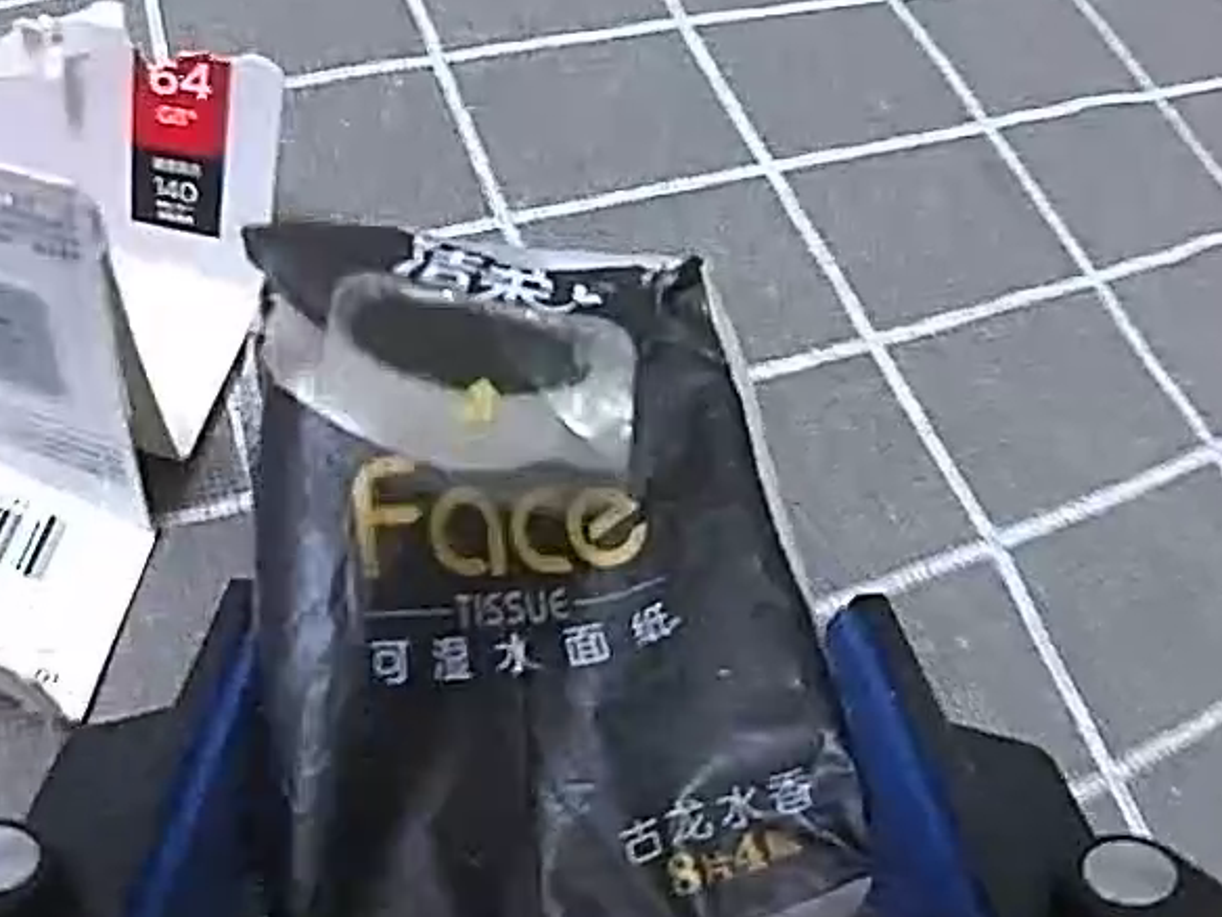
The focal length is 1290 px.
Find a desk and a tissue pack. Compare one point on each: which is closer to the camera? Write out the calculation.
Desk: pixel (1195, 371), depth ≈ 17.2 cm
Tissue pack: pixel (536, 601), depth ≈ 11.0 cm
Compare the depths: 11.0 < 17.2
Answer: tissue pack
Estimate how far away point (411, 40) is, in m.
0.194
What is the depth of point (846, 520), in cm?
15.2
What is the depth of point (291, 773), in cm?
9.9
